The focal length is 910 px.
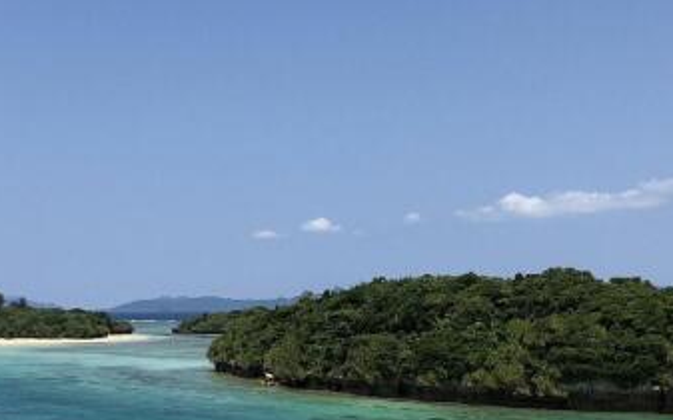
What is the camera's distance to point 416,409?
6732cm

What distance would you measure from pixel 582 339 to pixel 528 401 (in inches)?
236

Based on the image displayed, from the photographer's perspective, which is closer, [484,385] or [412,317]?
[484,385]

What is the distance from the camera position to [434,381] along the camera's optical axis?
71.0 metres

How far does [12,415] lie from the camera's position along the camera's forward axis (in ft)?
197

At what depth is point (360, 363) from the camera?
75.4 meters

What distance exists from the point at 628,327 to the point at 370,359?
1963 centimetres

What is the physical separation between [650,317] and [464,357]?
1363 centimetres

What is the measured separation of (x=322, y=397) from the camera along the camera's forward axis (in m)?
75.0

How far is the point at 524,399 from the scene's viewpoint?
225 feet

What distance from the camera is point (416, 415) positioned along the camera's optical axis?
6373 cm

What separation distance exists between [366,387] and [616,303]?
2098 cm

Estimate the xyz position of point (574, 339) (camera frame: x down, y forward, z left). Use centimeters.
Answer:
(946, 6890, -1726)

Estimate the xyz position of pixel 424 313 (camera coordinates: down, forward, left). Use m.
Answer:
(9.04, 80.97, -7.57)

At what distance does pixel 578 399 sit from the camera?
67.4 m

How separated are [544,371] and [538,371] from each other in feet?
1.62

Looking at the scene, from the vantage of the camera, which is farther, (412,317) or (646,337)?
(412,317)

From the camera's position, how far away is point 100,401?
69.4m

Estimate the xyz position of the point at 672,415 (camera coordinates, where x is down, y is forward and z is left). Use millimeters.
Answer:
(14102, 65408, -22901)

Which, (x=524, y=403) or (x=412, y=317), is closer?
(x=524, y=403)

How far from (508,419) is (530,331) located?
11.0 metres
